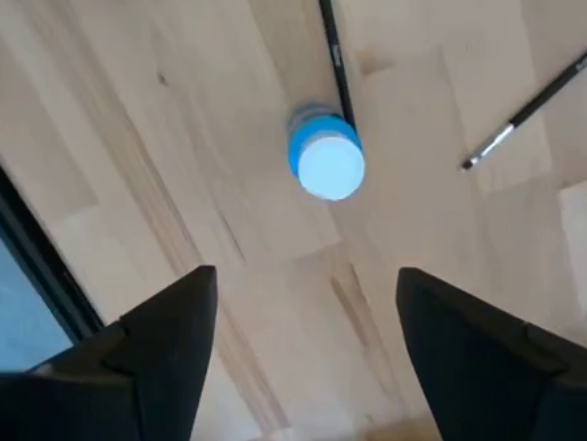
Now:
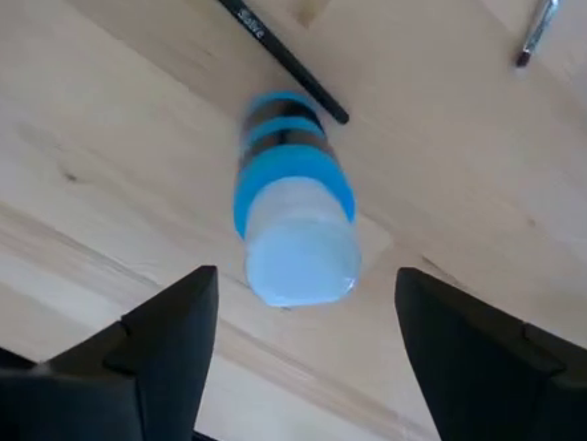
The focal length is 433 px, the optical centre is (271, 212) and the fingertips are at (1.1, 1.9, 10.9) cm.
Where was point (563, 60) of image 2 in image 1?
[488, 180]
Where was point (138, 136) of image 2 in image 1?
[224, 79]
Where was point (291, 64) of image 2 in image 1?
[343, 92]
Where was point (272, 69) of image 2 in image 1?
[330, 89]
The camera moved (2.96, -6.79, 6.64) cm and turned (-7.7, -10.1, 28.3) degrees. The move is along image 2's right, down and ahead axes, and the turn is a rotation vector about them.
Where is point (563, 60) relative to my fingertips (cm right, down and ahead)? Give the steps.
Same point in image 1: (488, 180)
Lens distortion: small
With the camera's turn undone = (488, 180) rotated by (7.7, 10.1, -28.3) degrees = (537, -19)
Parallax in y = -19 - 60 = -79 px
Pixels from centre = -19 - 212 = -231 px
Depth = (focal length × move down - pixels from centre × move ahead) / parallax = (433 × (-6.79) - (-231) × 6.64) / (-79) = (-2940.07 - (-1533.84)) / (-79) = -1406.23 / (-79) = 17.8 cm
Right of the camera ≈ 12.2 cm
Down from the camera ≈ -6.3 cm
Offset = (right, down, depth) - fingertips = (12.2, -6.3, 17.8) - (1.1, 1.9, 10.9) = (11.1, -8.2, 6.9) cm
Between the fingers? no
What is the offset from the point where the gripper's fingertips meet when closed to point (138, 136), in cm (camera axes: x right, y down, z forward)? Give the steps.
Same point in image 1: (224, 79)
Lens distortion: small
With the camera's turn undone = (224, 79) rotated by (7.7, 10.1, -28.3) degrees = (224, 39)
Parallax in y = 39 - 136 = -97 px
Pixels from centre = 39 - 212 = -173 px
Depth = (focal length × move down - pixels from centre × move ahead) / parallax = (433 × (-6.79) - (-173) × 6.64) / (-97) = (-2940.07 - (-1148.72)) / (-97) = -1791.35 / (-97) = 18.5 cm
Right of the camera = (x - centre x) × depth / focal length = (138 - 271) × 18.5 / 433 = -5.7 cm
Down from the camera = (y - centre y) × depth / focal length = (136 - 212) × 18.5 / 433 = -3.2 cm
Offset = (right, down, depth) - fingertips = (-5.7, -3.2, 18.5) - (1.1, 1.9, 10.9) = (-6.8, -5.1, 7.6) cm
Between the fingers? no
